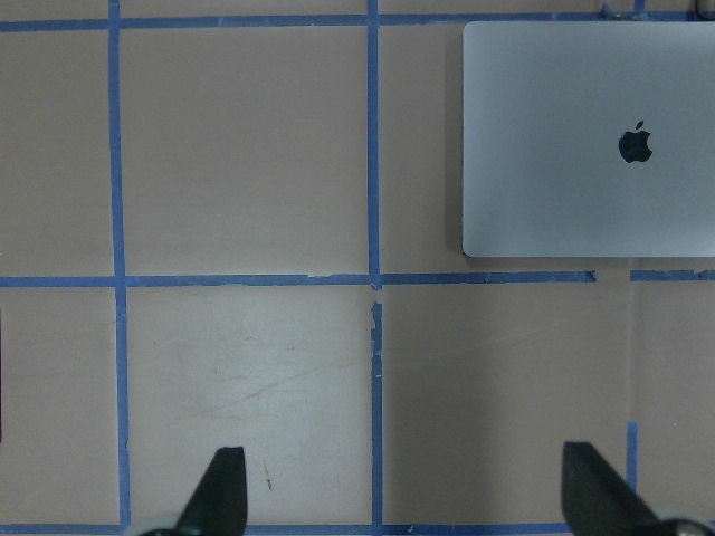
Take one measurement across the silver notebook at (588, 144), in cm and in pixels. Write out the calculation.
True size: about 21.3 cm
Edge pixels: (588, 22), (588, 257)
Size in the image = 257 - 22 = 235 px
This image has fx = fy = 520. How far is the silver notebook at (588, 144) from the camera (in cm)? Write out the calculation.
Depth = focal length * true size / size in the image = 520 * 21.3 / 235 = 47.1 cm
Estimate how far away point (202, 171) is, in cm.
48.6
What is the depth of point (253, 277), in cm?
48.9
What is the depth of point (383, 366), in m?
0.491
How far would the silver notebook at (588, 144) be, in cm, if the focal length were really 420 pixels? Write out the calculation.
Depth = focal length * true size / size in the image = 420 * 21.3 / 235 = 38.1 cm
